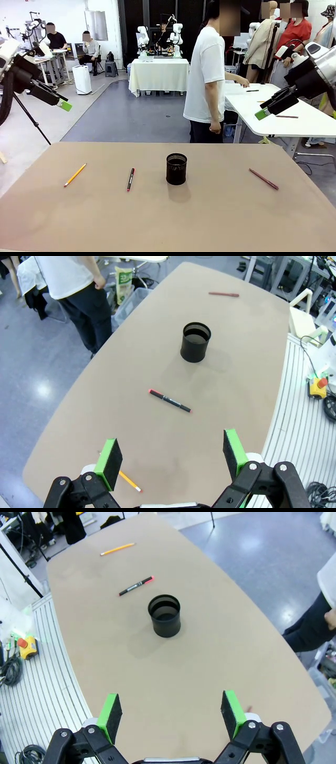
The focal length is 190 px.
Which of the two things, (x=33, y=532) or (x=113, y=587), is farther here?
(x=33, y=532)

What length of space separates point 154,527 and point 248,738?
0.90 metres

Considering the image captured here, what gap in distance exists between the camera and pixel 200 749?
16.80 inches

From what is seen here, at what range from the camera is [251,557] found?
6.196 feet

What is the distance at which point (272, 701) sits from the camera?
454mm

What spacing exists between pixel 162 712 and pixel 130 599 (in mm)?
369

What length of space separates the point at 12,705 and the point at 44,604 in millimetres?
523

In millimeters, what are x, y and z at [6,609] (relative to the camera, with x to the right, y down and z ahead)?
(-692, -140, 595)

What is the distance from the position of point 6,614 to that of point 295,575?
2571 millimetres

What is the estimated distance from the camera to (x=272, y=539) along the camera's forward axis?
2.02 m

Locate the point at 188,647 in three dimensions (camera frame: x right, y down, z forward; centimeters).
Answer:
(5.7, 1.3, 53.5)

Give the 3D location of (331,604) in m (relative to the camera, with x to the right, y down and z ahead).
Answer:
(0.789, -0.183, 0.663)

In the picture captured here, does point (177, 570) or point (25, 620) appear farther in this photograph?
point (25, 620)

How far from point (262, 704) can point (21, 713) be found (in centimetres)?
92.1

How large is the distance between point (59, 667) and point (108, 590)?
0.37 m

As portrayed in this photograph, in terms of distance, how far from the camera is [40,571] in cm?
207.9

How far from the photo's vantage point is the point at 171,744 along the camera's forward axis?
437 millimetres

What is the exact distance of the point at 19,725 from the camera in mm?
588

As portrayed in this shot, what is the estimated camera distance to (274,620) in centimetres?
157.1

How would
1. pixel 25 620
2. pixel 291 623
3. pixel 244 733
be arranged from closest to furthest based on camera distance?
pixel 244 733 → pixel 25 620 → pixel 291 623

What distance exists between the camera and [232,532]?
6.841ft

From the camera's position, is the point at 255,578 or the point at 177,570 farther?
the point at 255,578

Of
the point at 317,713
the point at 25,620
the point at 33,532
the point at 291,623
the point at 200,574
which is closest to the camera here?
the point at 317,713
